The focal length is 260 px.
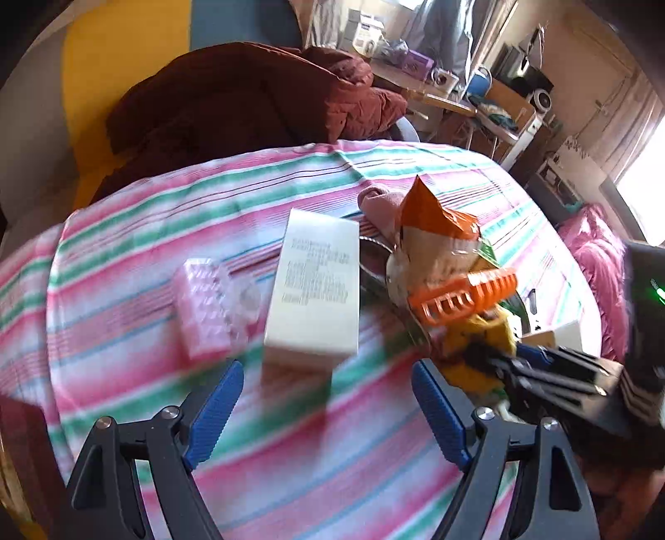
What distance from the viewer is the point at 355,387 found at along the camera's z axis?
170 mm

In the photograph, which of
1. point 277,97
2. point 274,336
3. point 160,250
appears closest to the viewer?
point 274,336

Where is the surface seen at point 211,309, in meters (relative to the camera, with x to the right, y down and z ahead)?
(-0.071, 0.012, 0.145)

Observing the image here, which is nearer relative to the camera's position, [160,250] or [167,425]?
[167,425]

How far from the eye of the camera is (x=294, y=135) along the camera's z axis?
364 millimetres

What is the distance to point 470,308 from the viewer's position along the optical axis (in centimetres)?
15.0

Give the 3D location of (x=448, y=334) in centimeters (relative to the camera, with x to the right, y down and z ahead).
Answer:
(9.0, 3.3, 17.3)

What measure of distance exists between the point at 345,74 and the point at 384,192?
10.86 inches

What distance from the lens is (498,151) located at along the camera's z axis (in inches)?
55.14

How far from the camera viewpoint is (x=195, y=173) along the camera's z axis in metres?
0.232

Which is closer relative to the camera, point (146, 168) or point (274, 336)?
point (274, 336)

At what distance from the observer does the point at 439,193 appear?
32.0cm

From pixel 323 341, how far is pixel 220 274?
0.086 metres

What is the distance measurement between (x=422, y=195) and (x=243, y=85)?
39.5 centimetres

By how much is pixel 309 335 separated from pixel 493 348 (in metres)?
0.126

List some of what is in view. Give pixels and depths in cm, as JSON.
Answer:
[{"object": "white carton", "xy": [314, 291], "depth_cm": 14.3}, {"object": "orange plastic rack", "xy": [461, 296], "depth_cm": 15.1}, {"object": "pink blister pack", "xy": [203, 308], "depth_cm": 14.3}, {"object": "orange snack bag", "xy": [437, 229], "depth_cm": 15.2}, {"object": "yellow knitted sock", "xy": [478, 344], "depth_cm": 15.6}]

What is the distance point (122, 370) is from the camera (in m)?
0.130

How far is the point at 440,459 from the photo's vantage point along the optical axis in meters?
0.152
